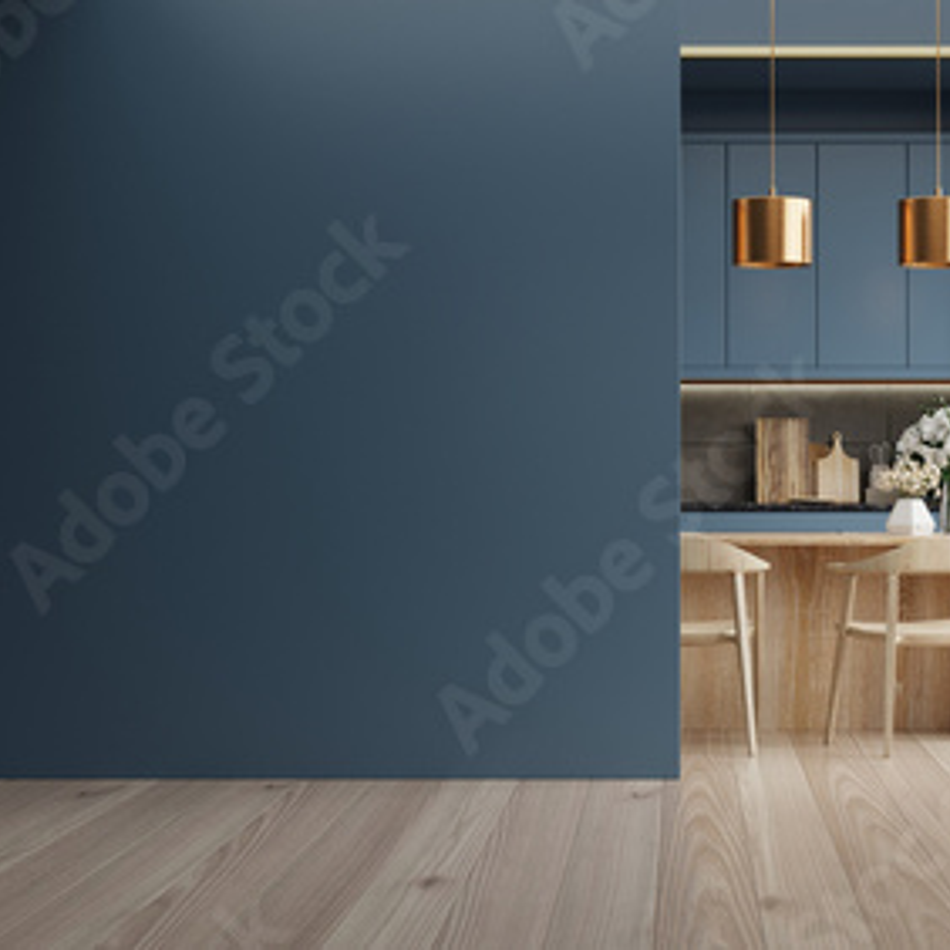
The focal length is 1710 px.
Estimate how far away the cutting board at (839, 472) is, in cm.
870.3
